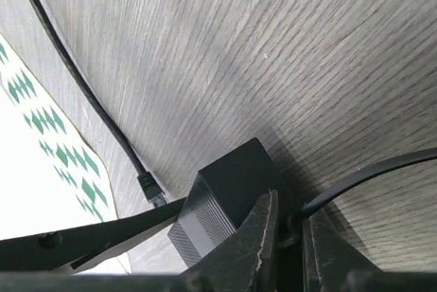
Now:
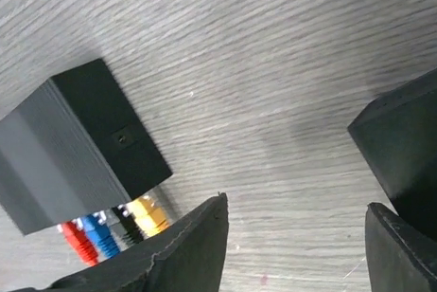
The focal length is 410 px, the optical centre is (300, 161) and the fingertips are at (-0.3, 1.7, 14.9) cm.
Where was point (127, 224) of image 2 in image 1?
out of view
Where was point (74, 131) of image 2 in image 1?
[225, 226]
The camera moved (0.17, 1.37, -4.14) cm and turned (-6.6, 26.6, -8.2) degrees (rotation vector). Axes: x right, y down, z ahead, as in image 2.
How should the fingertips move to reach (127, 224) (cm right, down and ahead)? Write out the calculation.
Same point in image 1: out of view, so can't triangulate
Depth by eye ≈ 23.2 cm
Right of the camera = (x - centre x) * depth / focal length = (127 - 300) * 23.2 / 410 = -9.8 cm
Down from the camera = (y - centre y) * depth / focal length = (224 - 161) * 23.2 / 410 = 3.6 cm
From the fingertips = (right, down, depth) - fingertips = (-9.8, 3.6, 23.2) - (-0.3, 1.7, 14.9) = (-9.5, 1.9, 8.3) cm
If I closed now, would that point be between the fingertips? no
